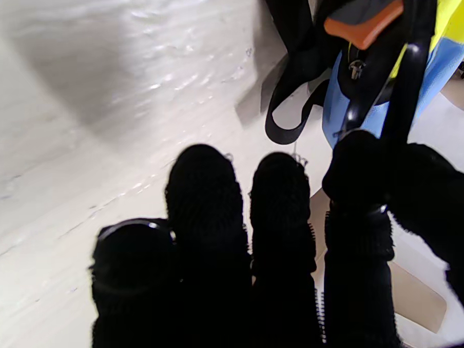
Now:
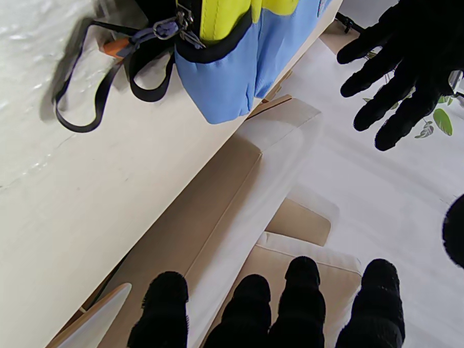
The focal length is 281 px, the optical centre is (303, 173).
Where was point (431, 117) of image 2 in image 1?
out of view
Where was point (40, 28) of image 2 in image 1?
[170, 9]
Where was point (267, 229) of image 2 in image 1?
hidden
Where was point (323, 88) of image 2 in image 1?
[434, 135]
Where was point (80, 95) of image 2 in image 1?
[200, 107]
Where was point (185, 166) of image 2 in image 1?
hidden
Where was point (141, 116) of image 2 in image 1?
[256, 143]
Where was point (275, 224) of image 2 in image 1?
hidden
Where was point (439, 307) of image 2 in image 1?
out of view
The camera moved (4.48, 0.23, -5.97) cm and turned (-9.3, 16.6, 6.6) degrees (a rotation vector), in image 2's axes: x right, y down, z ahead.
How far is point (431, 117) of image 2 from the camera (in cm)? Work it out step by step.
Match in image 1: out of view, so can't triangulate
Depth: about 91.5 cm
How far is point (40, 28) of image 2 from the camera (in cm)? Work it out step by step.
Match in image 1: (170, 9)
Lens distortion: too large to triangulate
Depth: about 13.4 cm
